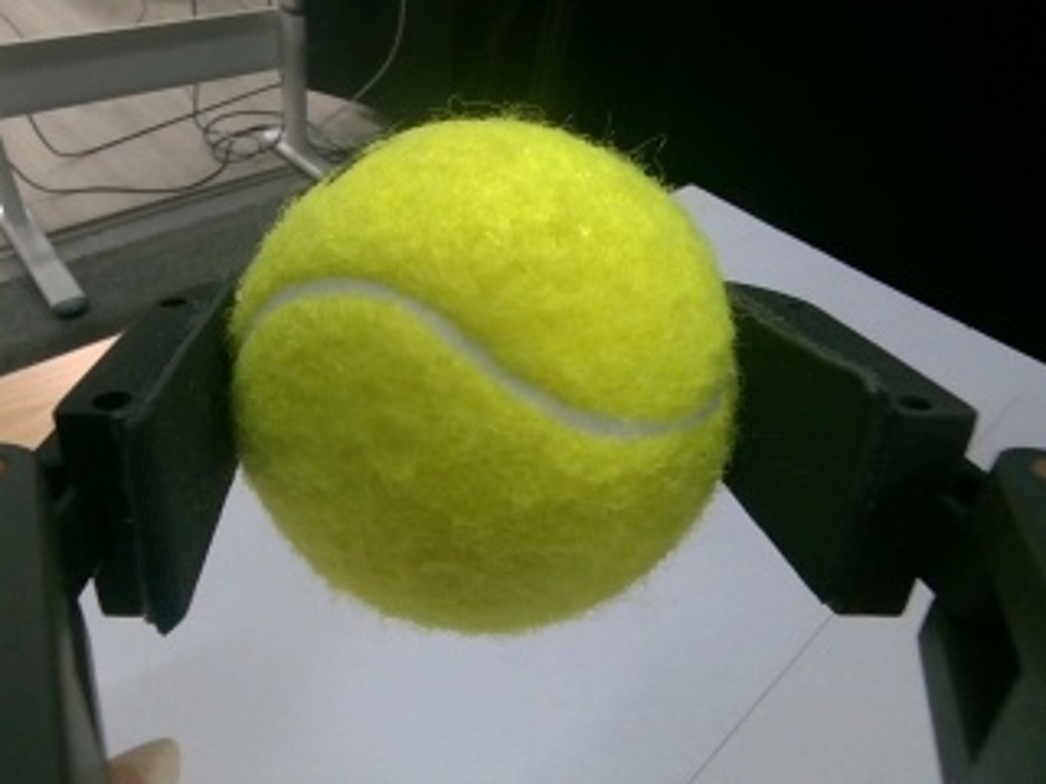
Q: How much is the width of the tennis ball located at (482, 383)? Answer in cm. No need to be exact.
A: 7 centimetres.
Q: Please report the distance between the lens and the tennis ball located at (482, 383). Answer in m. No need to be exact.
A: 0.08 metres.
